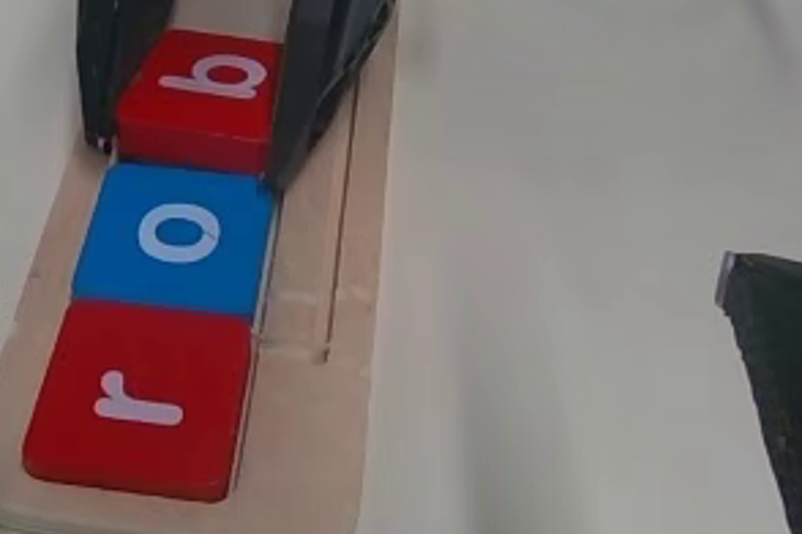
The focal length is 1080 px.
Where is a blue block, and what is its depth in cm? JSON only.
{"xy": [178, 238], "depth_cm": 18.6}
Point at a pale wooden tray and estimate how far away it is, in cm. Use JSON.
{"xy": [287, 516], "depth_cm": 15.9}
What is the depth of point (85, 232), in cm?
19.3
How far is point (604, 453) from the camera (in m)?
0.172
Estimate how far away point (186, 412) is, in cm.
16.4
